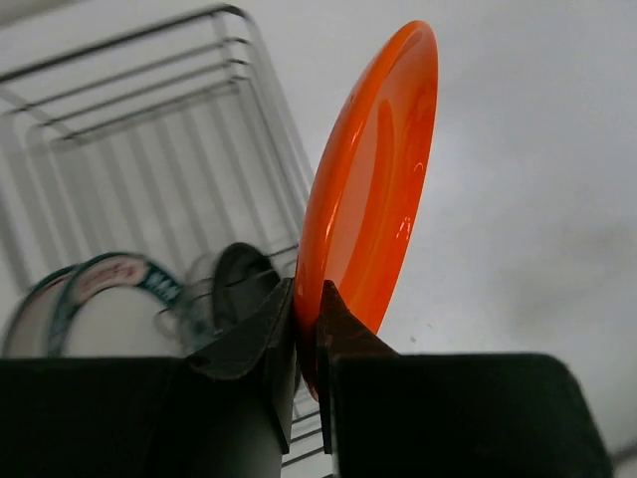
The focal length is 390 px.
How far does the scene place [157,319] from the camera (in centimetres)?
36.8

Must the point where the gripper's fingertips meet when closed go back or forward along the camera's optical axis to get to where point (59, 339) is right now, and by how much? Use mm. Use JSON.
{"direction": "forward", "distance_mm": 103}

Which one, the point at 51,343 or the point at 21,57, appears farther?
the point at 21,57

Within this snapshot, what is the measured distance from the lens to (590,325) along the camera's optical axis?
0.445m

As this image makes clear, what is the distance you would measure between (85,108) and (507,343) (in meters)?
0.538

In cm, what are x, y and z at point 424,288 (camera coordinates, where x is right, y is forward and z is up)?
(11.6, 43.6, -4.9)

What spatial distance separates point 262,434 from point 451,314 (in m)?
0.411

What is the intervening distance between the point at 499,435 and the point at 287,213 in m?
0.407

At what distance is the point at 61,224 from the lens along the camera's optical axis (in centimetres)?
41.7

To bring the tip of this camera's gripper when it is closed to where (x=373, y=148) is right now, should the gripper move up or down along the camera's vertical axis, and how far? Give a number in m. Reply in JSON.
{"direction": "up", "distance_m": 0.059}

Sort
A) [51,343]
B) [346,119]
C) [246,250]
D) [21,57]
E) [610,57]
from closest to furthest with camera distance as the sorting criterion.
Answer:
[346,119], [51,343], [246,250], [21,57], [610,57]

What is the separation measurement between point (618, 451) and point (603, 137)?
0.362m

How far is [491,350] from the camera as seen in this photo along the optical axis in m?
0.438

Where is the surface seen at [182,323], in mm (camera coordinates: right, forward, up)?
(-139, 389, -79)

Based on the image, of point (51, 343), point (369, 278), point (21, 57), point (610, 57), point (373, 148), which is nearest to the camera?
point (373, 148)

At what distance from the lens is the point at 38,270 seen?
0.414 m

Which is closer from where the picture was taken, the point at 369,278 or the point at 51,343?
the point at 369,278

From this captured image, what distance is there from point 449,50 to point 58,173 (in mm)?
461

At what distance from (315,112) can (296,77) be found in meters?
0.045

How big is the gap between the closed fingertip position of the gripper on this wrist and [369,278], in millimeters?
63

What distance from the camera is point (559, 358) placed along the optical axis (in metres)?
0.442

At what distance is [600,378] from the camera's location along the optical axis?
1.453 ft

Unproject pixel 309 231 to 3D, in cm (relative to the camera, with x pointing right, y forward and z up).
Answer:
(-0.4, 11.3, 0.4)

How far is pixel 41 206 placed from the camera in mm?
417

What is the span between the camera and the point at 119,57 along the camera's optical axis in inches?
16.92

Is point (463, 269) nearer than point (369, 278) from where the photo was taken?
No

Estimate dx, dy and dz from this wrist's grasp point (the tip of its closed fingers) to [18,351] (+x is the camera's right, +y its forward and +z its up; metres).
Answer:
(-0.182, 0.089, -0.050)
